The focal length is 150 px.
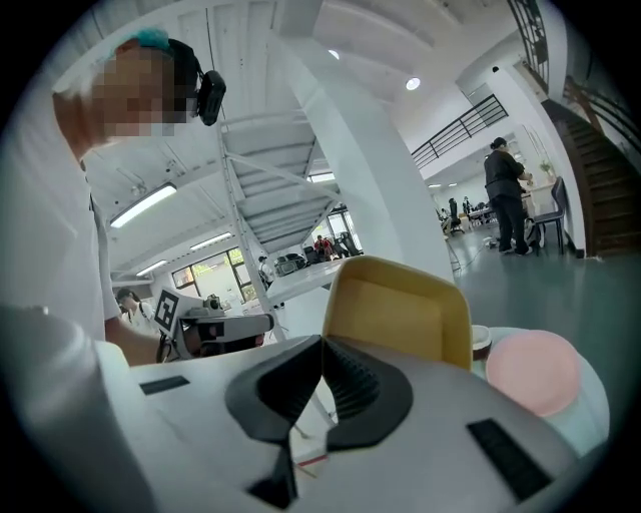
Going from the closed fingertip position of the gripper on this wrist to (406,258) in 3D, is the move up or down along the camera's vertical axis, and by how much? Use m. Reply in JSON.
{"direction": "up", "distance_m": 0.054}

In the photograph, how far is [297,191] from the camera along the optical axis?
2.207 feet

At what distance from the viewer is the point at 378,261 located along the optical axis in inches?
4.98

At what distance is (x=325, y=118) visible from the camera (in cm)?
47.7

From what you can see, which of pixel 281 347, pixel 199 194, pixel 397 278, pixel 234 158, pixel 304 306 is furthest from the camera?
pixel 199 194

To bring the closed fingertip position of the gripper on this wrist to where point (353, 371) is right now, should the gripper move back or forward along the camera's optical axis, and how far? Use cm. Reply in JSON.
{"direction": "back", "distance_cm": 3.6}

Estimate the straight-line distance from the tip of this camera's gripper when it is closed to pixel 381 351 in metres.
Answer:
0.05

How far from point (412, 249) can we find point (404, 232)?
59mm

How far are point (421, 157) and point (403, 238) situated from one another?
19.173 feet

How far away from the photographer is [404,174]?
445 mm

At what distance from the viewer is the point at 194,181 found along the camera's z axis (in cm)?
153.8

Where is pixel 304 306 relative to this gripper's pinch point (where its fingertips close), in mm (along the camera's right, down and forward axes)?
(-183, 458, 1461)

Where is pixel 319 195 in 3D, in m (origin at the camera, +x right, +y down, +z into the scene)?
(-0.016, -0.358, 0.827)

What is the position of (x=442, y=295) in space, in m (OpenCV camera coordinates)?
(0.129, 0.040, 0.136)

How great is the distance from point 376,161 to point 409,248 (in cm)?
29.1

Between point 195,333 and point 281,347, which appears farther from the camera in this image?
point 195,333

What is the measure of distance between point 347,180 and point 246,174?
0.80 m

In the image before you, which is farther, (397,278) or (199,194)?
(199,194)

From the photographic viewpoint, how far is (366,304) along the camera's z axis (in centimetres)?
13.5

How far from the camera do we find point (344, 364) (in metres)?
0.08

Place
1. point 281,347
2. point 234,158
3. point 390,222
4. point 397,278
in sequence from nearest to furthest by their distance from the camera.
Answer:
point 281,347
point 397,278
point 390,222
point 234,158

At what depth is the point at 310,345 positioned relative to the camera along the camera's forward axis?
0.308 feet

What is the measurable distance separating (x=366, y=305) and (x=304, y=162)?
123.7 centimetres

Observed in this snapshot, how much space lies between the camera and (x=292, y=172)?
114.3cm

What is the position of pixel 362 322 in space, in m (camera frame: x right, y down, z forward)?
(0.036, 0.059, 0.131)

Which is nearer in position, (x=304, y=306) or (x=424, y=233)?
(x=424, y=233)

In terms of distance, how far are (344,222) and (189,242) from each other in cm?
479.5
